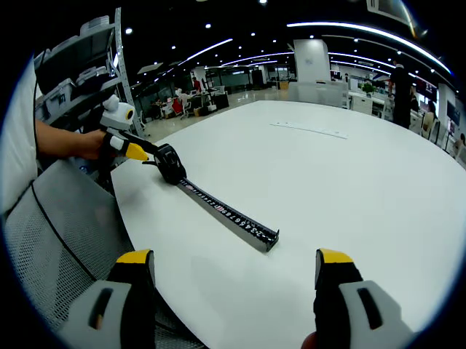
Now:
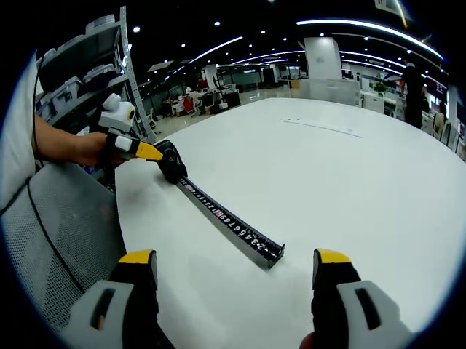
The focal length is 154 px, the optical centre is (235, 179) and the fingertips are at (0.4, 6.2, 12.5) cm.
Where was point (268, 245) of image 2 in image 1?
[266, 234]
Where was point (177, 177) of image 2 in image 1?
[177, 179]
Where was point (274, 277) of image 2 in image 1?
[272, 265]
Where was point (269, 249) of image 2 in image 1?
[267, 235]
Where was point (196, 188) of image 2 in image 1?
[197, 188]
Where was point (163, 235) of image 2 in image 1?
[165, 235]
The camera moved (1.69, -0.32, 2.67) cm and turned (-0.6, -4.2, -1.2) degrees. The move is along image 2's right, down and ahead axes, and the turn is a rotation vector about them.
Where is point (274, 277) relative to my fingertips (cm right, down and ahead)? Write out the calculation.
In image 1: (272, 265)
Lens distortion: too large to triangulate
Depth ≈ 13.2 cm
Right of the camera ≈ 4.0 cm
Down from the camera ≈ 10.1 cm
From the fingertips = (right, down, depth) − fingertips = (4.0, 10.1, 13.2) − (0.4, 6.2, 12.5) = (3.6, 3.9, 0.7) cm
Between the fingers? no
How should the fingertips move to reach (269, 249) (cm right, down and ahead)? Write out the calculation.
In image 1: (267, 235)
Lens distortion: small
Corrected for the turn = (267, 235) rotated by (0.6, 4.2, 1.2) degrees = (278, 235)
Parallax in y = 235 − 249 = -14 px
Pixels from centre = 235 − 179 = 56 px
Depth = (focal length × move down − pixels from centre × move ahead) / parallax = (154 × (-0.32) − 56 × 2.67) / (-14) = (-49.28 − 149.52) / (-14) = -198.8 / (-14) = 14.2 cm
Right of the camera ≈ 3.4 cm
Down from the camera ≈ 7.0 cm
From the fingertips = (right, down, depth) − fingertips = (3.4, 7.0, 14.2) − (0.4, 6.2, 12.5) = (3.0, 0.8, 1.7) cm
Between the fingers? no
